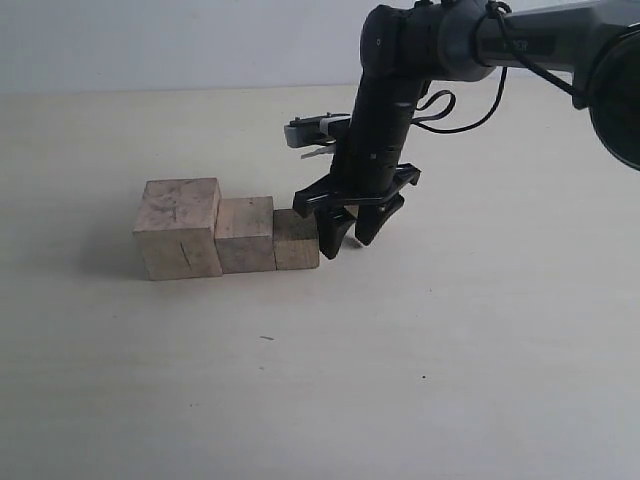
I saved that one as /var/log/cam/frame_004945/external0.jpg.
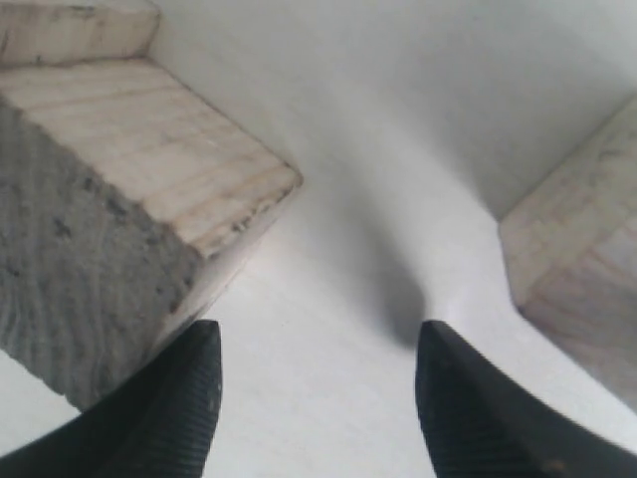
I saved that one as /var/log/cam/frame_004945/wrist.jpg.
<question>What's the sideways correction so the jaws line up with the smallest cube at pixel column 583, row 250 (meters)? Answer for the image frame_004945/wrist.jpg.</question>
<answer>Right 0.040 m.</answer>
